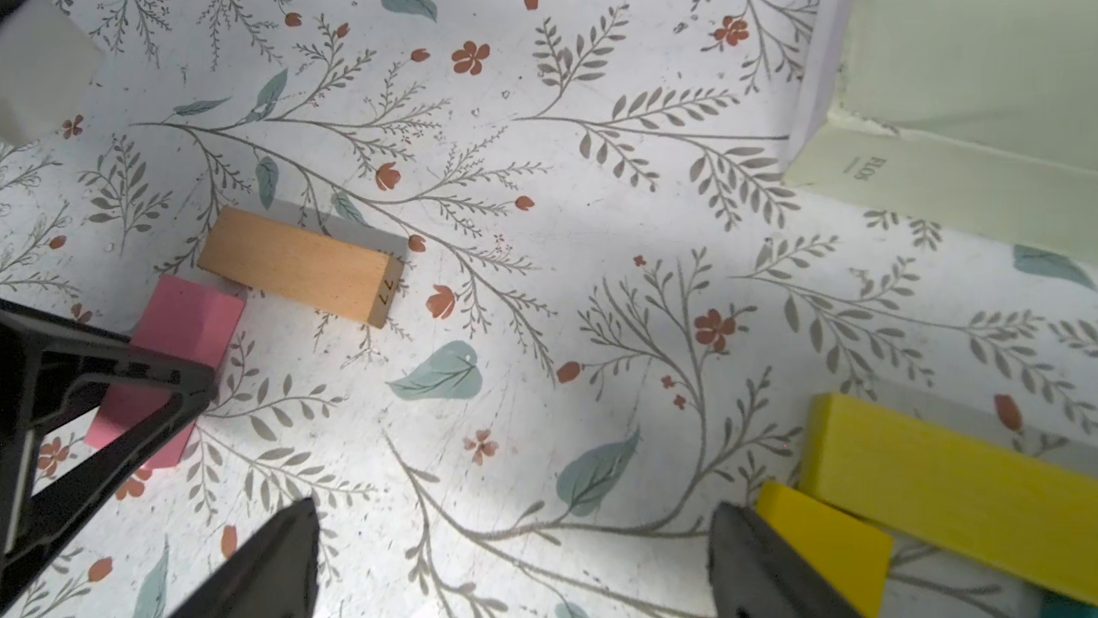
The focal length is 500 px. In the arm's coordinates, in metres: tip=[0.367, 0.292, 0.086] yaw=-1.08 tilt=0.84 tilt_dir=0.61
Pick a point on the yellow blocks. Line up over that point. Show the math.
Yellow blocks: at (1007, 508)
Where the gripper would land: (553, 503)
Error right in the picture: about 0.122 m
Error up in the picture: about 0.002 m
Picture right, in the arm's axes = (cos(yaw), sin(yaw)) = (cos(-1.08), sin(-1.08)) = (0.471, -0.882)
Picture up, in the arm's axes = (-sin(yaw), cos(yaw)) = (0.882, 0.471)
Move = error right * picture right + error up * picture up = 0.122 * (0.471, -0.882) + 0.002 * (0.882, 0.471) = (0.059, -0.107) m
New position = tip + move = (0.367, 0.292) + (0.059, -0.107) = (0.426, 0.185) m
Length of the move = sqrt(0.059^2 + (-0.107)^2) = 0.122 m
Lined up before moving (within 0.02 m)? 0.122 >= 0.02, so no
